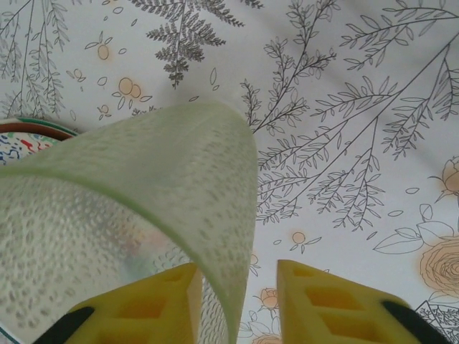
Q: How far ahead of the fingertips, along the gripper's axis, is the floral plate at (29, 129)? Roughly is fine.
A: Roughly 11 cm.
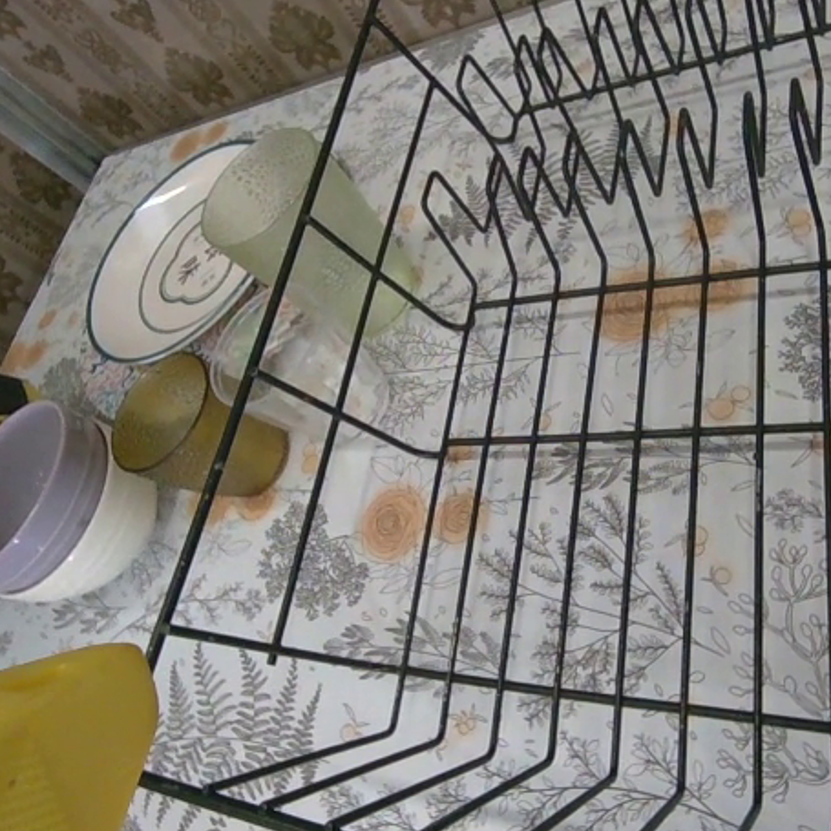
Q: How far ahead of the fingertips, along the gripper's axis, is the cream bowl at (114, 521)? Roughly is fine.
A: Roughly 28 cm.
